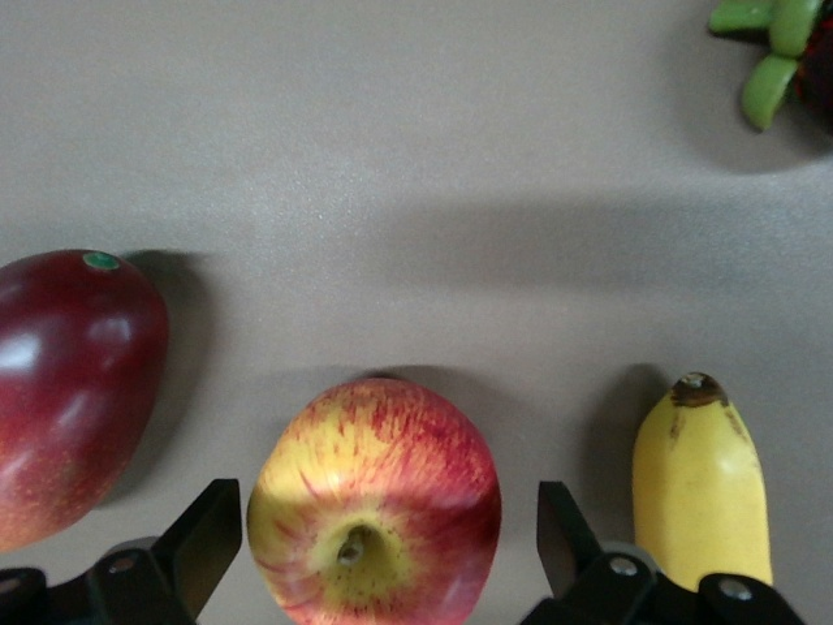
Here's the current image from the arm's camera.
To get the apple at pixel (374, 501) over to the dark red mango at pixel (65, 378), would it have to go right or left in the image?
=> left
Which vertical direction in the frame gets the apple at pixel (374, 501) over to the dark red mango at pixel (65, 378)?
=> up
